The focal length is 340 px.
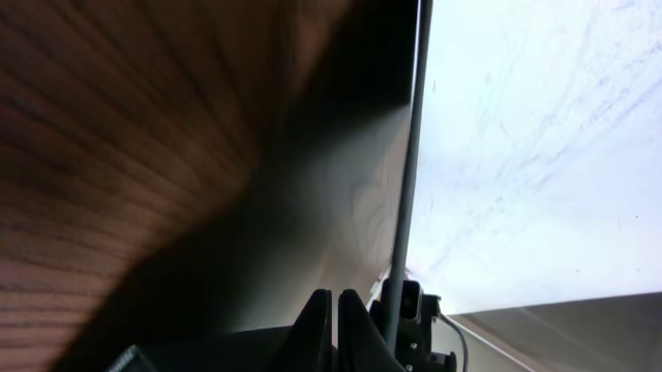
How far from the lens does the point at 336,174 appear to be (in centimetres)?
25.3

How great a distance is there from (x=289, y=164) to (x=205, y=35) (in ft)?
0.300

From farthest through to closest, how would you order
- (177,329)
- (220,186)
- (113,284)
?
(177,329) > (220,186) > (113,284)

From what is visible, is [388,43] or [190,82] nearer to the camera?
[190,82]

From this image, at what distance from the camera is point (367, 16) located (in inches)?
6.86

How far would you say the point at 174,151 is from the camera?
110 millimetres

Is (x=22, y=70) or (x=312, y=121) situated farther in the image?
(x=312, y=121)

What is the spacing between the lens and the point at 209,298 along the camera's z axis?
17.7 centimetres

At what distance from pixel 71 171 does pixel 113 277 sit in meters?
0.046

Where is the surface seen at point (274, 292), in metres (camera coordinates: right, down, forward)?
(-0.046, 0.083, 0.260)

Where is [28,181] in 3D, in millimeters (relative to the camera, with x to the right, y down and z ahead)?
(-70, -1, 77)

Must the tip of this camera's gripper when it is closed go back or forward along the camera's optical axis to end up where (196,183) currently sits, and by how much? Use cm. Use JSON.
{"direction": "forward", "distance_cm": 3.1}

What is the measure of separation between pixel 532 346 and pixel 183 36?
8.498ft

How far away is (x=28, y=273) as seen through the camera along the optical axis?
0.087 m

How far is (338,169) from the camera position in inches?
9.95

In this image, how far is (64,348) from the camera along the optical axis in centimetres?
11.0

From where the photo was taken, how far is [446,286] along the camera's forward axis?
1.118 meters

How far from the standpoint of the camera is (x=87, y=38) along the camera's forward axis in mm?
73

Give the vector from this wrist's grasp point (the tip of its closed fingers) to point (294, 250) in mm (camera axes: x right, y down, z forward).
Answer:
(-28, 15, 158)

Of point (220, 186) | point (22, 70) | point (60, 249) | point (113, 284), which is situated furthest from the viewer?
point (220, 186)

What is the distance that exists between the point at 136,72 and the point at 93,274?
6.6 cm

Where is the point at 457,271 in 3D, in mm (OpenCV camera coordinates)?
(324, 223, 875)

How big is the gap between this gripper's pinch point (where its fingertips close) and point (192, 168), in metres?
0.069

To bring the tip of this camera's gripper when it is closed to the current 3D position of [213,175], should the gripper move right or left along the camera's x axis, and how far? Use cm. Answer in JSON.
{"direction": "left", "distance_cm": 4.6}

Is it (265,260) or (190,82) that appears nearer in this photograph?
(190,82)

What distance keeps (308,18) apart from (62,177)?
0.102 meters

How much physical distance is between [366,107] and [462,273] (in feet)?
2.482
